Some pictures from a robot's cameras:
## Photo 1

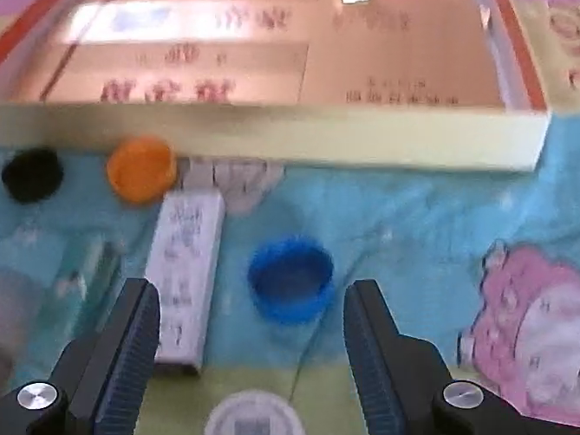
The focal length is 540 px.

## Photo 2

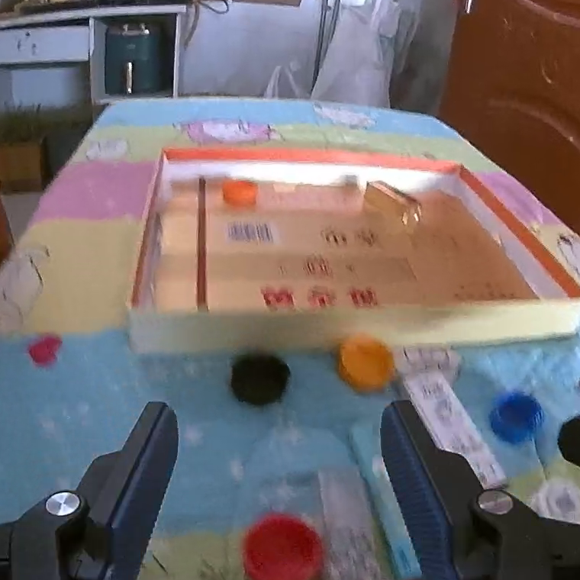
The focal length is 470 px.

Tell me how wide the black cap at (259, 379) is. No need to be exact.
3 cm

